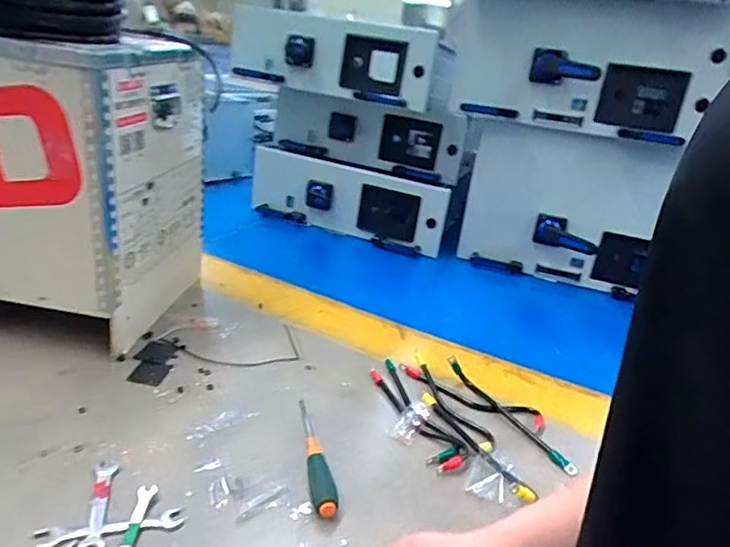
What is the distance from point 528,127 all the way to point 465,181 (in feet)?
0.910

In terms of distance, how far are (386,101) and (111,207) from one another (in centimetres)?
79.1

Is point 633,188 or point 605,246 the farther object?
point 605,246

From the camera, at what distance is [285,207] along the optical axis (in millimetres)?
1553

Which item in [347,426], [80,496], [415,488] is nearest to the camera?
[80,496]

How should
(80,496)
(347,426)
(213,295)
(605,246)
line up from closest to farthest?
(80,496) → (347,426) → (213,295) → (605,246)

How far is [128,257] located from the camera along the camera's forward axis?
85.1cm

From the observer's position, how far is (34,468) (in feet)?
2.181

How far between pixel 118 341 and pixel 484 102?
0.916m

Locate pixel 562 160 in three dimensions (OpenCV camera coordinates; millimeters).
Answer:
(462, -265, 1286)

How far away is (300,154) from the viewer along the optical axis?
5.063ft

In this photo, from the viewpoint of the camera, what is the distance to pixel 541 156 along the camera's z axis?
4.270 ft

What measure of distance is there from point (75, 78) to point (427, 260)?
927 millimetres

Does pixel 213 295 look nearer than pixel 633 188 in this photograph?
Yes

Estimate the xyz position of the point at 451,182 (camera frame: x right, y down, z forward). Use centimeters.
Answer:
(23.5, -24.9, 149.7)

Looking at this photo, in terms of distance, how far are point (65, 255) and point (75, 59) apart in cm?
27.3

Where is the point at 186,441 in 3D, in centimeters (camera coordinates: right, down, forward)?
(-23.5, 22.2, 72.4)

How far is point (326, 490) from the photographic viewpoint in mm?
661

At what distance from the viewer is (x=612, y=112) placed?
1.219 m

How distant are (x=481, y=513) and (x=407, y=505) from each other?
0.092 meters

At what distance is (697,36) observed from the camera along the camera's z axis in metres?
1.123

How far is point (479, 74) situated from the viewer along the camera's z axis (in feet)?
4.126

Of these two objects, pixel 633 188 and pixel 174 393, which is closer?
pixel 174 393
